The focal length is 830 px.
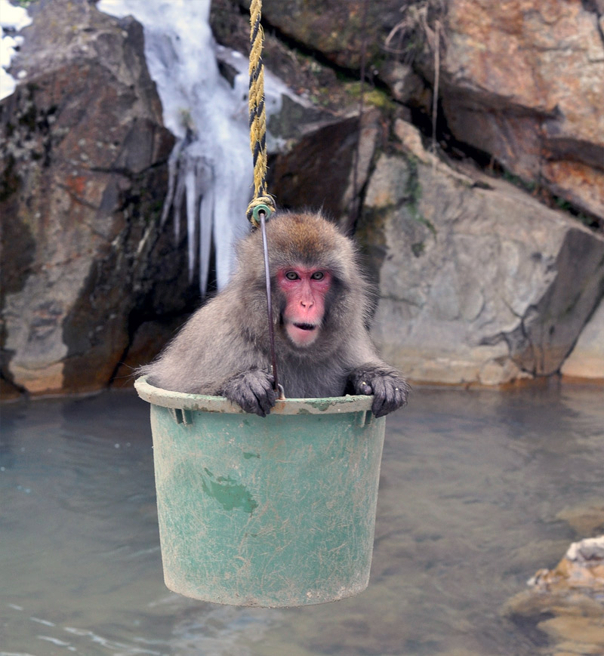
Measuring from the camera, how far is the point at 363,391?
2627 mm

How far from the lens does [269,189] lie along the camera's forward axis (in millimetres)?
7852

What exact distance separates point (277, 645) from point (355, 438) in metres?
2.25

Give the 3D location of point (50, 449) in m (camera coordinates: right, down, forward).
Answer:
(-1.91, 0.92, 6.28)

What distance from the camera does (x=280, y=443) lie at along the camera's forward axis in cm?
225

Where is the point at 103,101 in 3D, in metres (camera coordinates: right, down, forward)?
(-1.68, -1.91, 6.97)

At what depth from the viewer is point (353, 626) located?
435cm

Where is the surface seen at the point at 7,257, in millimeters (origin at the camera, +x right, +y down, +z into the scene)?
(-2527, -610, 7098)

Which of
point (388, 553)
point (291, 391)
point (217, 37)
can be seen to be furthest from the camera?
point (217, 37)

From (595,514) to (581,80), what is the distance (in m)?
4.55

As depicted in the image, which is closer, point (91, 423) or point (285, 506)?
point (285, 506)

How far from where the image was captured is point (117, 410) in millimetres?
7332

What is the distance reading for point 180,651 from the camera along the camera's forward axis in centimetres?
405

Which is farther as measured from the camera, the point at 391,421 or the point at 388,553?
the point at 391,421

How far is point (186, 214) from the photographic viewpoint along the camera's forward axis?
7.85 m

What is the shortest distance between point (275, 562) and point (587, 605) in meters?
2.81

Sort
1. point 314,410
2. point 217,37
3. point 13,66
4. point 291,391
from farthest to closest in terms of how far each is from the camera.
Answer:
point 217,37 → point 13,66 → point 291,391 → point 314,410

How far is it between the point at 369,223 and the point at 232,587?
6457mm

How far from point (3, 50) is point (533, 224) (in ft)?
17.0

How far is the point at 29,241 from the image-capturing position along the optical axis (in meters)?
7.15

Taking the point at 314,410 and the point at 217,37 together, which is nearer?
the point at 314,410

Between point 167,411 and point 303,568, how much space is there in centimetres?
59

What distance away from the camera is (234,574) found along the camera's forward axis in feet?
7.65
